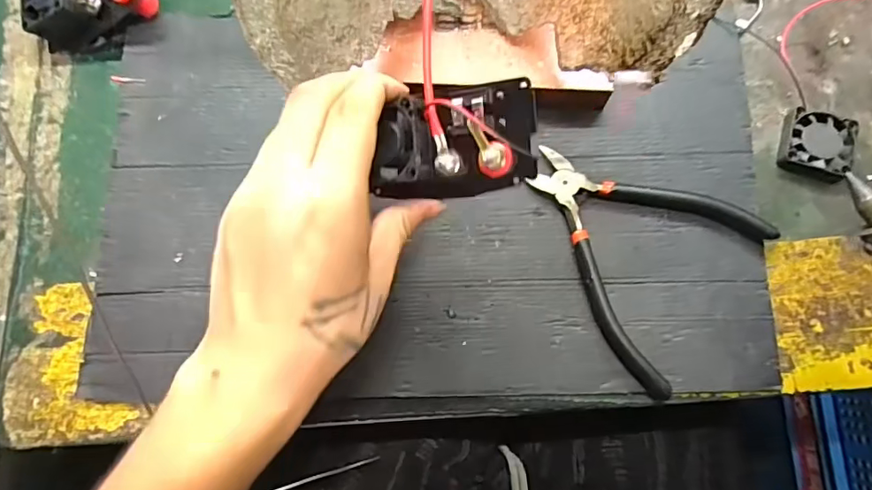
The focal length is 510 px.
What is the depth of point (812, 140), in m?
0.322
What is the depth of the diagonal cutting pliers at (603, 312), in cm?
31.3
